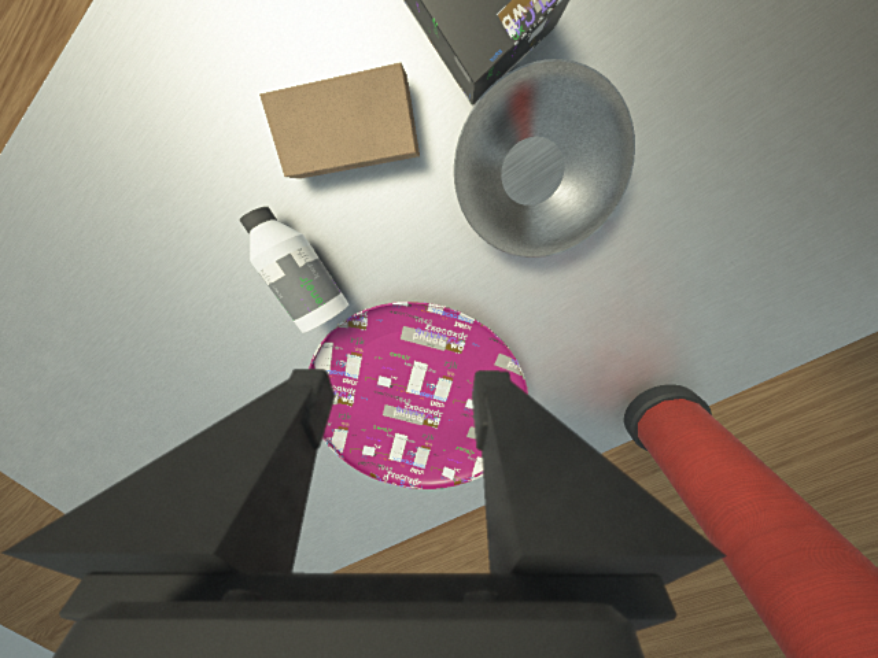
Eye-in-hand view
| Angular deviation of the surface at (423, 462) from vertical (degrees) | 80 |
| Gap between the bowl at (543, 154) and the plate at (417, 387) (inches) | 3 |
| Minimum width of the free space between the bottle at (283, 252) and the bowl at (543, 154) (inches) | 6 |
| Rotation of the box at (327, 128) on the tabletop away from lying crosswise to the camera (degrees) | 9 |
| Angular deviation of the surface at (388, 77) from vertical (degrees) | 90 |
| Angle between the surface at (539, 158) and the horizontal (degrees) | 0 |
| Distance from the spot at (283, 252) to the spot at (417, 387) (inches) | 8 |
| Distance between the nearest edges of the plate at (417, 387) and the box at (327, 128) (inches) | 5 |
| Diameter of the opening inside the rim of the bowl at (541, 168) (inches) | 6 |
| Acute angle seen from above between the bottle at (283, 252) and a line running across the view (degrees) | 62 |
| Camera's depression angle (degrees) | 67 |
